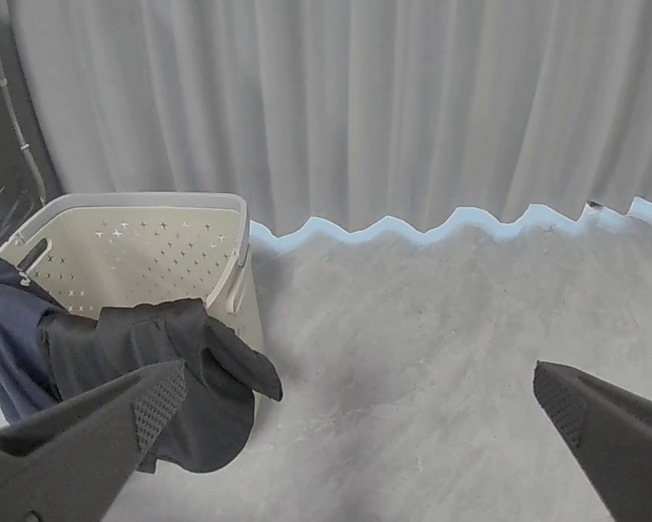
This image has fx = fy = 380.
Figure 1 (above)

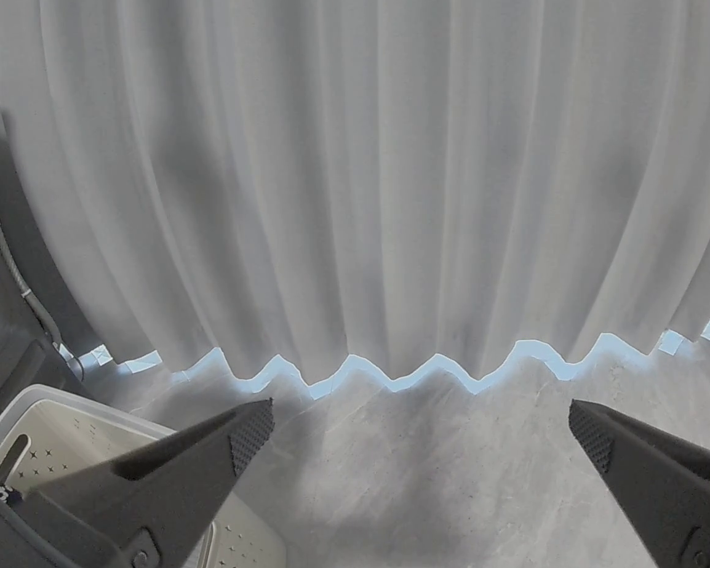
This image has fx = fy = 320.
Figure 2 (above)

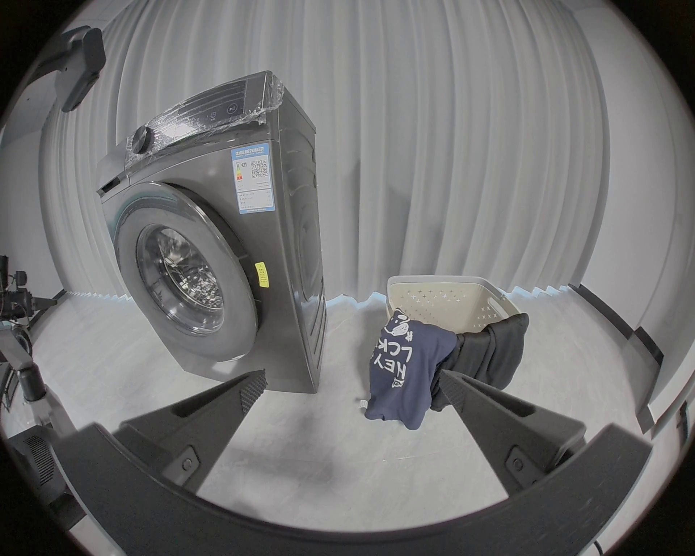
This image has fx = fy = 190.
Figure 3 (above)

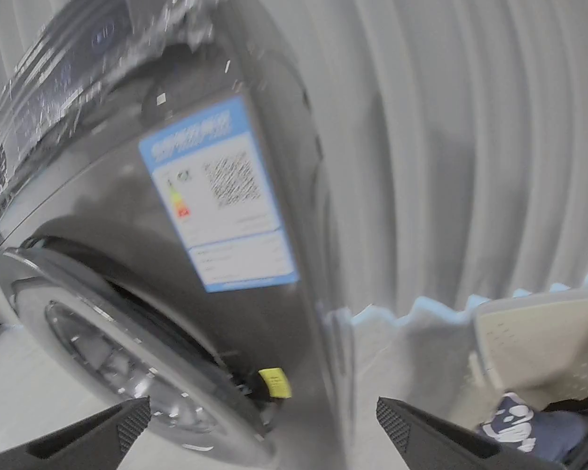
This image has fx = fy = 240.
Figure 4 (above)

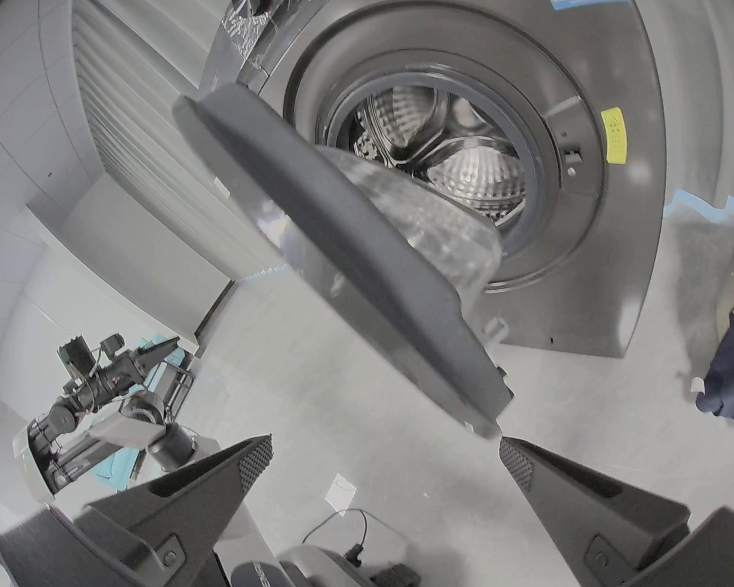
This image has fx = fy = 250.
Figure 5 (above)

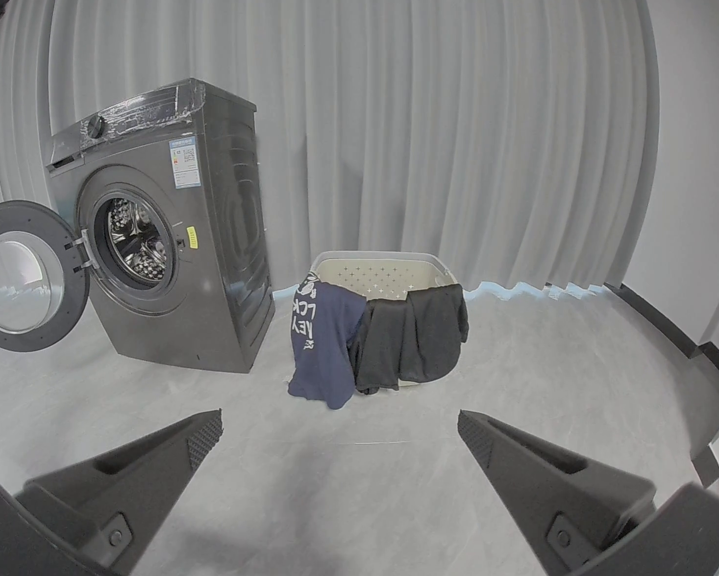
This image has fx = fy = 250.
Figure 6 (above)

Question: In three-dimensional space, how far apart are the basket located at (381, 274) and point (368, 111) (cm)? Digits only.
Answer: 61.9

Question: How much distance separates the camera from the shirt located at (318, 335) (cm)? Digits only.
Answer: 58.8

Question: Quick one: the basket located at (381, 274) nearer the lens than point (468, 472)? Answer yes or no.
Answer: no

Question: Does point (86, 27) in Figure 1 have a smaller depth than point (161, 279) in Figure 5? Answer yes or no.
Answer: yes

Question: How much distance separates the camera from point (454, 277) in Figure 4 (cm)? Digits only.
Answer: 74.7

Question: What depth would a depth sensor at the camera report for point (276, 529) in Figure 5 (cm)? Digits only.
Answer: 59.7

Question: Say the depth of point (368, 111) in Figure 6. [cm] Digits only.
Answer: 84.8

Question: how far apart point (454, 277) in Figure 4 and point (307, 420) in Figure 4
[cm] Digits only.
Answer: 72.8

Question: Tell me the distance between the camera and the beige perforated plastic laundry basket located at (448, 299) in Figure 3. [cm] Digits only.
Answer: 63.9

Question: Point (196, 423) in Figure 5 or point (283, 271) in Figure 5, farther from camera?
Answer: point (283, 271) in Figure 5

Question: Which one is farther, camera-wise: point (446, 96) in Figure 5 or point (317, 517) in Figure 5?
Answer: point (317, 517) in Figure 5

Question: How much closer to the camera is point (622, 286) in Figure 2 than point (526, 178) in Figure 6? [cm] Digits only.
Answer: 50.9

